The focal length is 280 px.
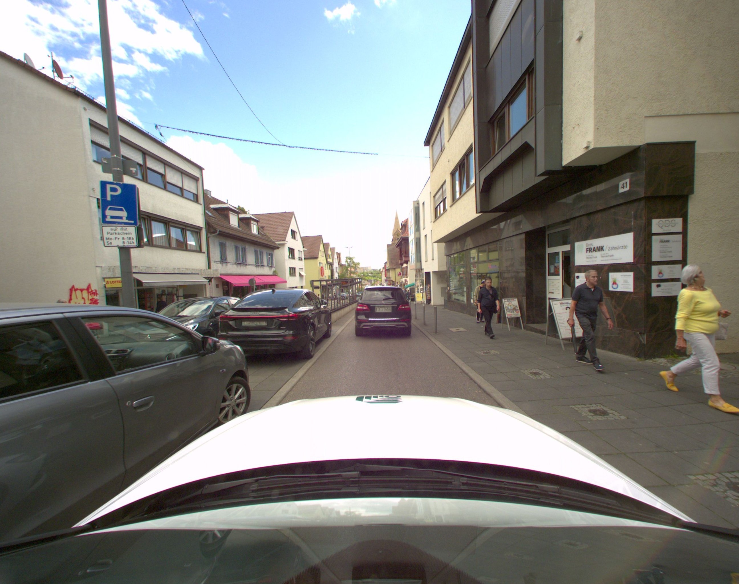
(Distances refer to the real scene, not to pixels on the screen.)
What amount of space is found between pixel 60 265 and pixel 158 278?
11.7 feet

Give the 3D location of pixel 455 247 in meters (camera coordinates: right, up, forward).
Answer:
(4.51, 2.35, 15.38)

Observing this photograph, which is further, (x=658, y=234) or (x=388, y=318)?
(x=388, y=318)

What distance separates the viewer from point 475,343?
7363 millimetres

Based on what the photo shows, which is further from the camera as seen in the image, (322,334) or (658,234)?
(322,334)

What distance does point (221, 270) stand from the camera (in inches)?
862

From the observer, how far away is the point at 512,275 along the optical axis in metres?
9.41

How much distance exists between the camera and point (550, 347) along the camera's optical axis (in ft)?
20.4

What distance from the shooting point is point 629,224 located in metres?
5.03

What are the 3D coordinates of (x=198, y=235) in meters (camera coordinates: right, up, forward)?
(-12.55, 3.83, 19.73)

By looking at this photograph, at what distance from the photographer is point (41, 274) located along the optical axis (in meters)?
12.4

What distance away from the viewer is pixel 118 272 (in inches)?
492

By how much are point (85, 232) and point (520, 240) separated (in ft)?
58.4

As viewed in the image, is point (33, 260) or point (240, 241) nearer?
point (33, 260)

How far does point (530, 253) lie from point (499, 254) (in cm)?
175

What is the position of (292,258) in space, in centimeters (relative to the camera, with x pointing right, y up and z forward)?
(-1169, 445, 3918)

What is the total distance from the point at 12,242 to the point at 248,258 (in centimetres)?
1490

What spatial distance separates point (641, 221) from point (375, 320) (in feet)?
20.9

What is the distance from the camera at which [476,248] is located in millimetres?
12784

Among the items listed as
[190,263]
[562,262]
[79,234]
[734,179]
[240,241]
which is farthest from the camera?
[240,241]

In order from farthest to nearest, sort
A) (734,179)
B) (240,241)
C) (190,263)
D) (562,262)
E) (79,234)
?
(240,241)
(190,263)
(79,234)
(562,262)
(734,179)

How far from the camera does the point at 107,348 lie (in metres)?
1.78

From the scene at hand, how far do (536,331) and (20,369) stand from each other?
938 cm
